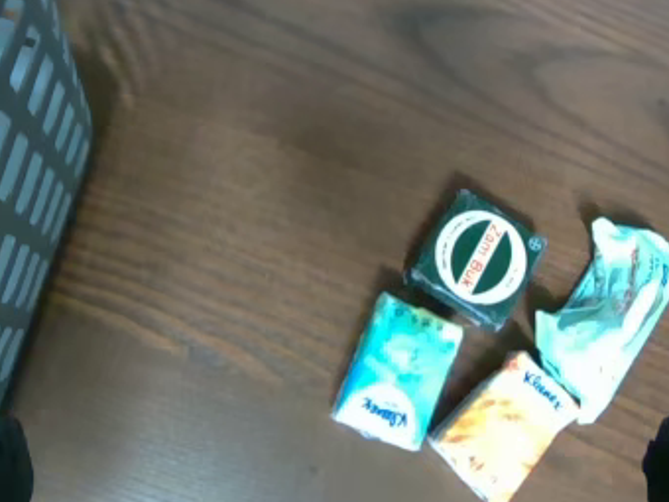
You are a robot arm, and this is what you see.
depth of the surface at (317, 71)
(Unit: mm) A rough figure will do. 419 millimeters
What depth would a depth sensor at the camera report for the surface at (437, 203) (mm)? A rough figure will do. 410 millimeters
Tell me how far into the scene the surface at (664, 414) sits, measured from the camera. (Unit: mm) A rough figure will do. 399 millimeters
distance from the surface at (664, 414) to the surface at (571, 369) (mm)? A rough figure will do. 84 millimeters
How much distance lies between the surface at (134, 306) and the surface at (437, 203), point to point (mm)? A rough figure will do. 197 millimeters
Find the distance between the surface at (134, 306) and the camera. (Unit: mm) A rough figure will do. 378 millimeters
